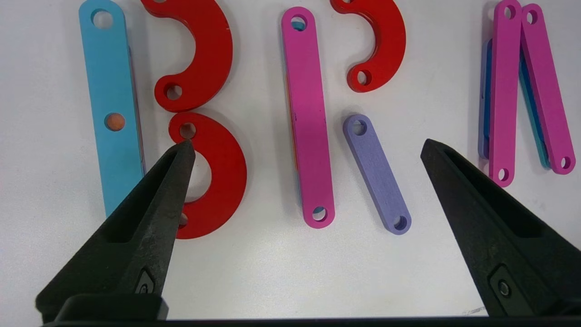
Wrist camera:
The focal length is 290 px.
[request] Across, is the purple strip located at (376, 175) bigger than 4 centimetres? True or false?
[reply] false
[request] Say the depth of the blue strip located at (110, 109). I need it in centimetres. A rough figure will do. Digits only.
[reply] 15
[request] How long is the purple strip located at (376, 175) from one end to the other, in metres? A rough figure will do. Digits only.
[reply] 0.09
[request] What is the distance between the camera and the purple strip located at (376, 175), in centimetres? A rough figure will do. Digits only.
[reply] 19
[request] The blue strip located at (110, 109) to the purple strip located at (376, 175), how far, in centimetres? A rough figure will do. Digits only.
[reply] 16
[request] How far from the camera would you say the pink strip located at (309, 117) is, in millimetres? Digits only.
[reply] 177
